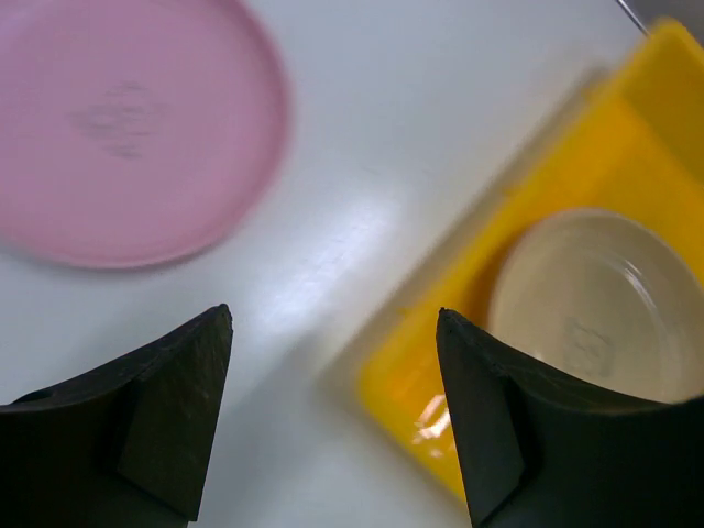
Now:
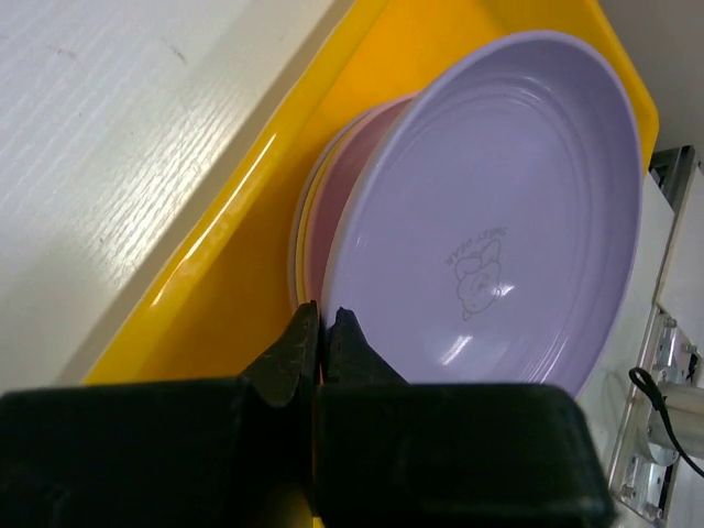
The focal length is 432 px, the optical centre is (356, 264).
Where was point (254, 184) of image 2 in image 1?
[479, 256]
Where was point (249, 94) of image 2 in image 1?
[468, 197]
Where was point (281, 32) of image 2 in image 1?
[494, 157]
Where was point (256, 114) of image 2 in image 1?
[471, 211]
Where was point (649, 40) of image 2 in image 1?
out of view
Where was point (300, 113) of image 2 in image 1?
[513, 215]
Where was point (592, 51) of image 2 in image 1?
out of view
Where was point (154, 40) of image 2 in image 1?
[416, 162]
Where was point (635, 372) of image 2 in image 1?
out of view
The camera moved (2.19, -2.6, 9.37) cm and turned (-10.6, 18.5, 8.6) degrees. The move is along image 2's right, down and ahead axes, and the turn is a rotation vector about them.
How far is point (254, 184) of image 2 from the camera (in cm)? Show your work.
In image 1: (479, 256)
Lens distortion: small
Without the rotation = (479, 256) rotated by (10.6, -18.5, -8.6) degrees = (329, 168)
Parallax in x = 329 - 254 = 75 px
Pixels from centre = 329 - 356 = -27 px
Depth = (focal length × move right - pixels from centre × move ahead) / parallax = (432 × 2.19 - (-27) × 9.37) / 75 = (946.08 - (-252.99)) / 75 = 1199.07 / 75 = 16.0 cm
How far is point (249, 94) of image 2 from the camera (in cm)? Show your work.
In image 1: (468, 197)
Lens distortion: small
Without the rotation = (468, 197) rotated by (10.6, -18.5, -8.6) degrees = (310, 108)
Parallax in x = 310 - 249 = 61 px
Pixels from centre = 310 - 356 = -46 px
Depth = (focal length × move right - pixels from centre × move ahead) / parallax = (432 × 2.19 - (-46) × 9.37) / 61 = (946.08 - (-431.02)) / 61 = 1377.1 / 61 = 22.6 cm
